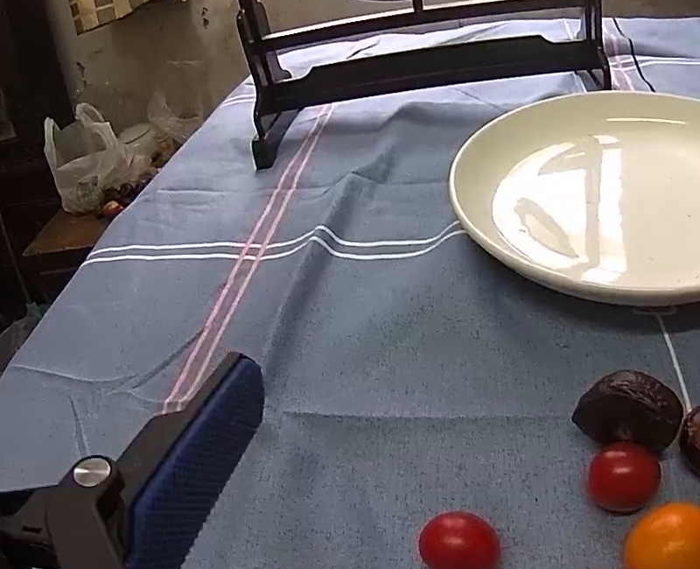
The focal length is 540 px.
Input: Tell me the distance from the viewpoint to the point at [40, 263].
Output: Maybe 1184 millimeters.
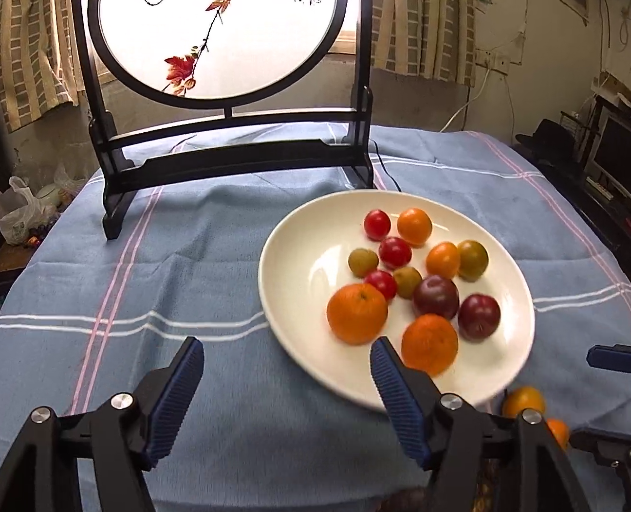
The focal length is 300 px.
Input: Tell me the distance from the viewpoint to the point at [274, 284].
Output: Maybe 237 millimeters.
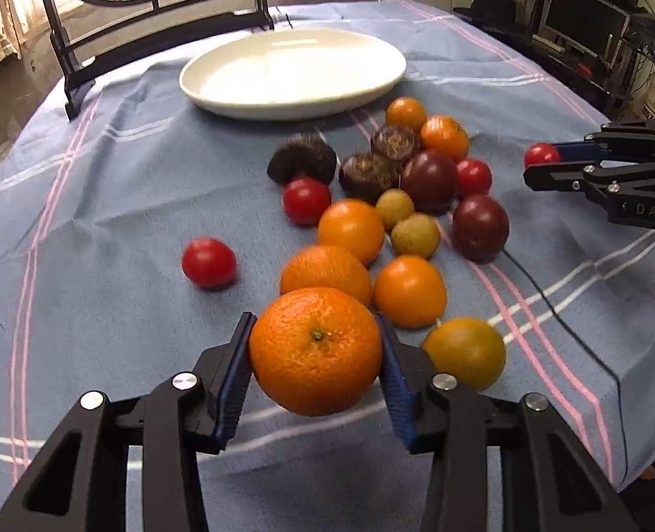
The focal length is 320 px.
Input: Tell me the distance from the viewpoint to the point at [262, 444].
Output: Maybe 129 millimeters.
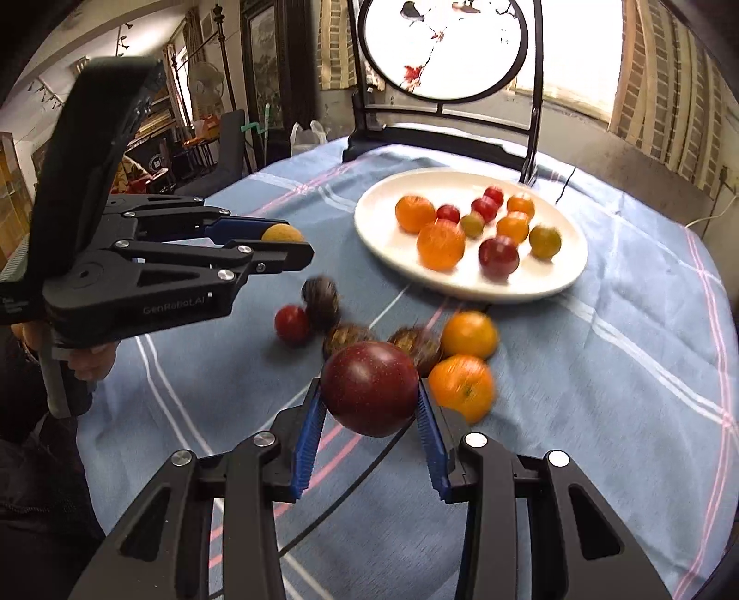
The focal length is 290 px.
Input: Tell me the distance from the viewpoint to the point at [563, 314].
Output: Maybe 213 millimeters.
